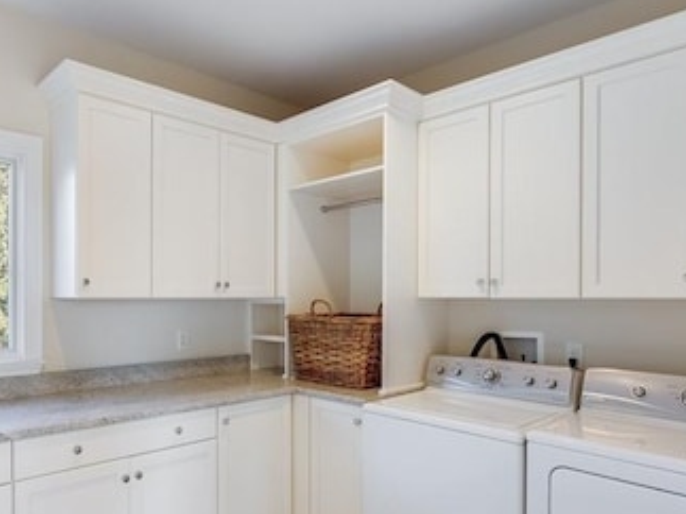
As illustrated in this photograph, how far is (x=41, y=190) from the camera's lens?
7.68 ft

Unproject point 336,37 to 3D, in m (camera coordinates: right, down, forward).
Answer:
(-0.08, -1.13, 2.94)

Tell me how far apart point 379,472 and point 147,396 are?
1.11 m

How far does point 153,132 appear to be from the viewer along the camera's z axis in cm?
254

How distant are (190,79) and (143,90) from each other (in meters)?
0.68

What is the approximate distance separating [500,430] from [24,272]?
2147mm

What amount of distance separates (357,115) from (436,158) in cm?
44

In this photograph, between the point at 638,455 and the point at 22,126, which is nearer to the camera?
the point at 638,455

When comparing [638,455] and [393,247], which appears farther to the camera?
[393,247]

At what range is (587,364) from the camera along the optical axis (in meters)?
2.69

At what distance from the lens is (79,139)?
7.37 ft

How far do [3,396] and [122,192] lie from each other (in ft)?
3.60

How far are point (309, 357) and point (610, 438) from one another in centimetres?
142

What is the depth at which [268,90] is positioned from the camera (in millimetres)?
3540

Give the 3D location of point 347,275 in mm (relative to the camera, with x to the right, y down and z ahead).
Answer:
(-12, 131, 3500)

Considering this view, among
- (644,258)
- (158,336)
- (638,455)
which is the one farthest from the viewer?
(158,336)

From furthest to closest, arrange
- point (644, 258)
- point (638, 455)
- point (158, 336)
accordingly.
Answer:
point (158, 336) → point (644, 258) → point (638, 455)

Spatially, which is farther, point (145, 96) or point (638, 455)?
point (145, 96)

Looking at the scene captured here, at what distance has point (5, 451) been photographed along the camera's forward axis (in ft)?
5.25

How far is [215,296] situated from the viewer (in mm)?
2783

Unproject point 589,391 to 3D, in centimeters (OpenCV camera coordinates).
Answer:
(97, 57, 239)

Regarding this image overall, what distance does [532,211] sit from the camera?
255 centimetres

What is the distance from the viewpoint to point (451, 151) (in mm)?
2779
